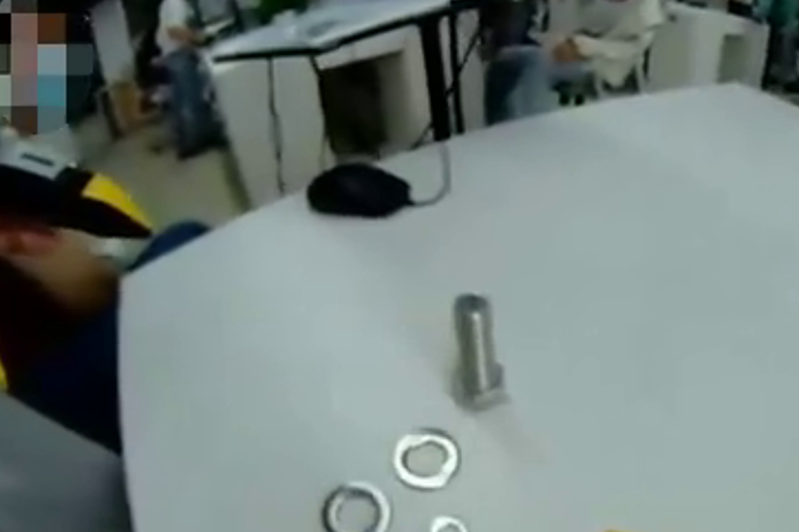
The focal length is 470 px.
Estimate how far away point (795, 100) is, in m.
2.862
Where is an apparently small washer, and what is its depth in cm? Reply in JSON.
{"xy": [356, 491], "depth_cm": 23.1}
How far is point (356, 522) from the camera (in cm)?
21.9
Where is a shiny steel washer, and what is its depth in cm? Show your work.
Position in the image: (427, 438)
Edges: (393, 459), (460, 459)
Size in pixels = 460 − 393 = 67 px
True size ≈ 3.6 cm
Depth = focal length × true size ÷ size in pixels = 470 × 3.6 ÷ 67 = 25.3 cm
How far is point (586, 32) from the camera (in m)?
1.715
